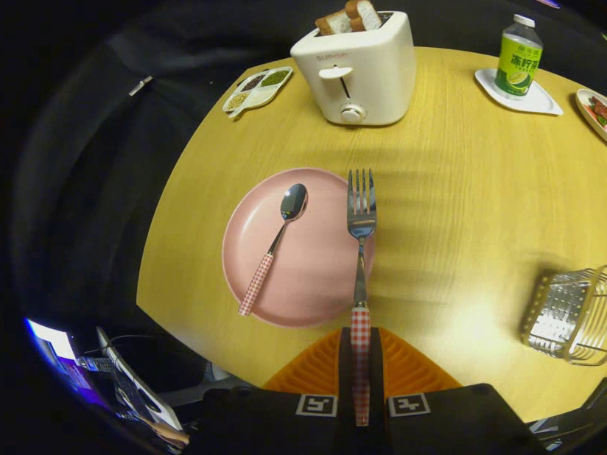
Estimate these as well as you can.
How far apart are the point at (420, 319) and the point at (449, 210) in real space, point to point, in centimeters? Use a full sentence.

The direct distance between the point at (420, 319) and the point at (449, 210) works out to 14.4 cm.

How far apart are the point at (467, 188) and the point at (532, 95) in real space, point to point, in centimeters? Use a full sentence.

The direct distance between the point at (467, 188) and the point at (532, 95) works out to 27.3 cm.

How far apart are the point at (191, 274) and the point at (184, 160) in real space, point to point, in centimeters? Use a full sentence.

The direct distance between the point at (191, 274) and the point at (184, 160) works out to 32.4 cm.

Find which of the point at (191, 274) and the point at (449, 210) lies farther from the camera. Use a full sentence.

Of the point at (191, 274) and the point at (449, 210), the more remote from the camera is the point at (191, 274).

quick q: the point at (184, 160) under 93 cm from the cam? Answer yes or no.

Yes

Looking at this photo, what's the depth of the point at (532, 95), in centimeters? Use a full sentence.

The depth at the point at (532, 95) is 19.7 cm.

